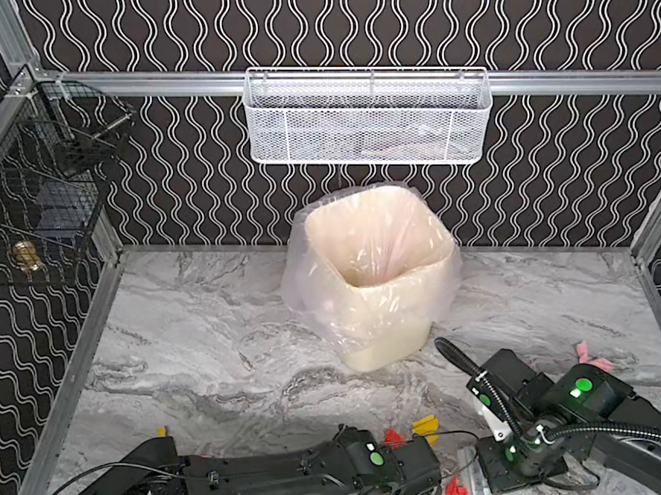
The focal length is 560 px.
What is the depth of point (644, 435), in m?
0.50
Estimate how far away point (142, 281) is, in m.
1.17
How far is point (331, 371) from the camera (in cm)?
103.4
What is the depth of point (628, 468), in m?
0.51
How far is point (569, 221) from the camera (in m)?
1.22
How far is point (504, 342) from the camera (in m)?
1.07
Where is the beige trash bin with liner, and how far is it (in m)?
(372, 269), 0.998 m
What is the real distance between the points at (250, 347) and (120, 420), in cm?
26.2
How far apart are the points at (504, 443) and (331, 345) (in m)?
0.33
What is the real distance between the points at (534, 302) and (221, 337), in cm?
63.6
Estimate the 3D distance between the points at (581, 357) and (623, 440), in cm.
58.3
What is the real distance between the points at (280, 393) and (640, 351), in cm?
68.7
